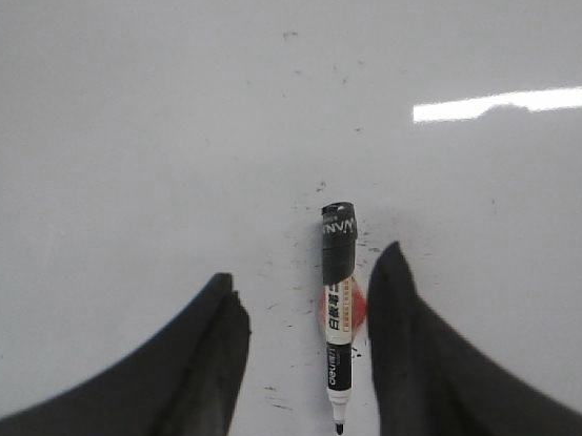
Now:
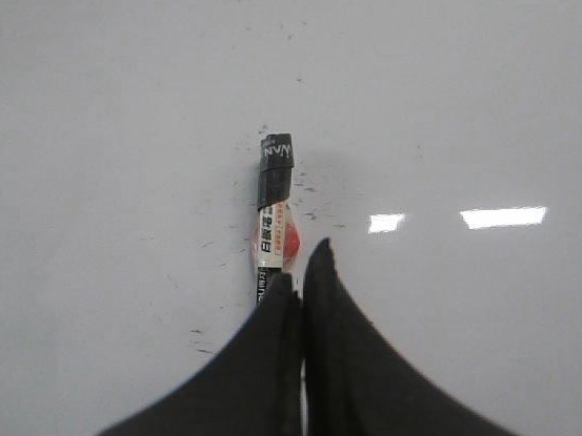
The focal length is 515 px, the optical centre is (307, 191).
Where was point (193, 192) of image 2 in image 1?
[253, 254]
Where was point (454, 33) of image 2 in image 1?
[538, 68]
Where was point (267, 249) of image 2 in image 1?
[336, 327]
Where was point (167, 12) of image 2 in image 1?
[208, 56]
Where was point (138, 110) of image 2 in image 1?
[189, 169]
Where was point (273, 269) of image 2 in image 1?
[341, 345]
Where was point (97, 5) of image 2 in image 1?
[131, 51]
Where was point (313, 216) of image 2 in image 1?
hidden
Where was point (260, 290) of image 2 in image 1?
[331, 365]
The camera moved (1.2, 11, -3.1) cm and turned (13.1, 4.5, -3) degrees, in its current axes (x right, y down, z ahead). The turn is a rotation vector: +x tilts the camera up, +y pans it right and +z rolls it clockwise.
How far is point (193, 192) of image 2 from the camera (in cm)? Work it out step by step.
In image 1: (253, 254)
Lens distortion: small
With the camera's turn undone = (253, 254) rotated by (-13.1, -4.5, 3) degrees = (201, 376)
Disparity in y = 376 - 192 = 184 px
Pixels from centre = 376 - 191 = 185 px
Depth = (focal length · move down - pixels from centre · move ahead) / disparity = (515 · 11 - 185 · (-3.1)) / 184 = (5665 - (-573.5)) / 184 = 6238.5 / 184 = 33.9 cm
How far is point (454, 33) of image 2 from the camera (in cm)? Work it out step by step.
In image 1: (538, 68)
Lens distortion: small
With the camera's turn undone = (538, 68) rotated by (-13.1, -4.5, 3) degrees = (489, 200)
Disparity in y = 200 - 33 = 167 px
Pixels from centre = 200 - 191 = 9 px
Depth = (focal length · move down - pixels from centre · move ahead) / disparity = (515 · 11 - 9 · (-3.1)) / 167 = (5665 - (-27.9)) / 167 = 5692.9 / 167 = 34.1 cm
